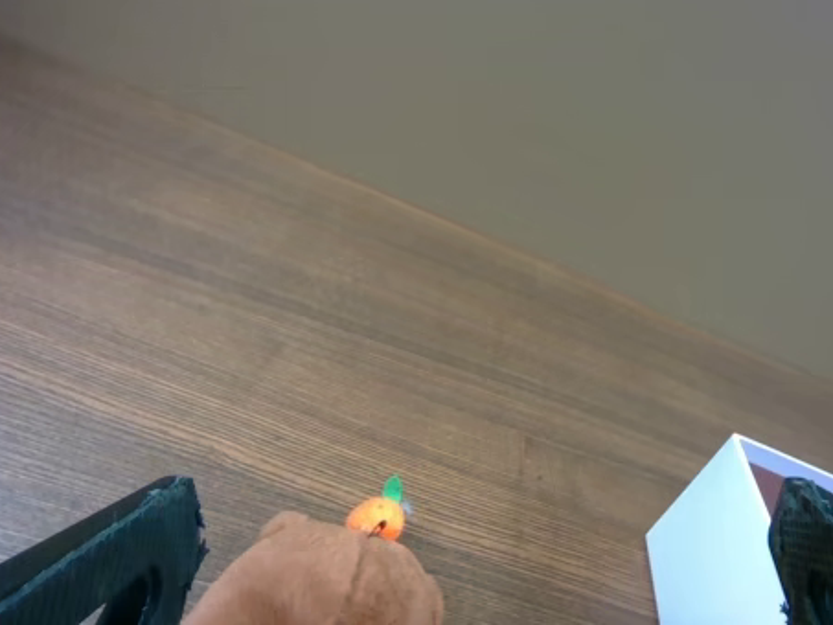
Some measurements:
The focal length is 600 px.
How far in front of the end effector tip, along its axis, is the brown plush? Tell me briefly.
The brown plush: 50 mm.
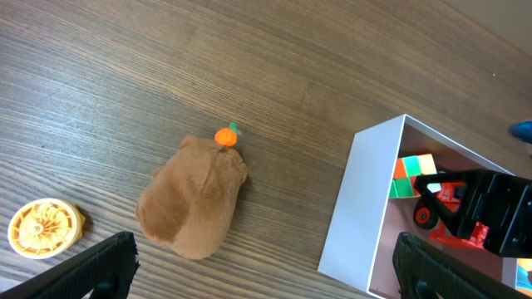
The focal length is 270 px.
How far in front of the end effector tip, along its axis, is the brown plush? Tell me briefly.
The brown plush: 104 mm.
